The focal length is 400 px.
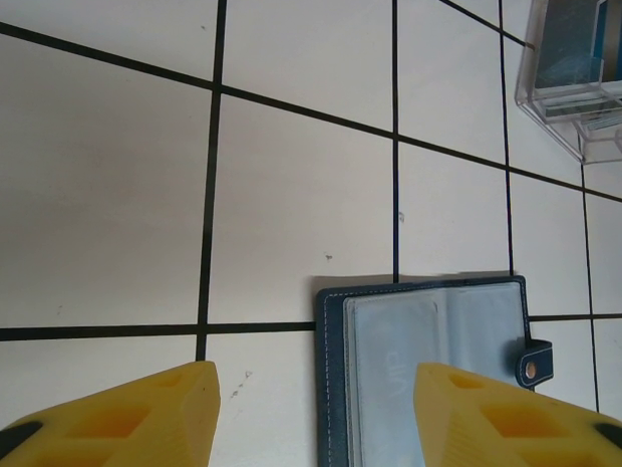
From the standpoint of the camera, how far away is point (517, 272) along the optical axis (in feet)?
0.855

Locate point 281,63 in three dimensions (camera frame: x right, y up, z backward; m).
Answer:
(-0.014, 0.079, -0.185)

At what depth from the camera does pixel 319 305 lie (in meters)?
0.175

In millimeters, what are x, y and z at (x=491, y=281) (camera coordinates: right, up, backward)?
(109, -29, -238)

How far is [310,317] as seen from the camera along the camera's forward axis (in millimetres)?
179

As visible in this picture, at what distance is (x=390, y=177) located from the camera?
21.2 cm

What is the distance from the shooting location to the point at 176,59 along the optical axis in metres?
0.160

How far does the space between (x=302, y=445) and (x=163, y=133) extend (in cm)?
14.3

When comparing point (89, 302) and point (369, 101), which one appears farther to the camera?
point (369, 101)

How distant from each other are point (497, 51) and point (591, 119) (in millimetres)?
92

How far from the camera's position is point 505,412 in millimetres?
69

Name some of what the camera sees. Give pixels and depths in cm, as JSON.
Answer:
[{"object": "round metal stud", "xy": [532, 365], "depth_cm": 23.1}]

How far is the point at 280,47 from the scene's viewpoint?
18.6 centimetres

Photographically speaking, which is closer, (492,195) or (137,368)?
(137,368)

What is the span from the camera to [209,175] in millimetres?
162

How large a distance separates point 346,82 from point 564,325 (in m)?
0.232

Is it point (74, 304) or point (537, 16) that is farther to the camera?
point (537, 16)
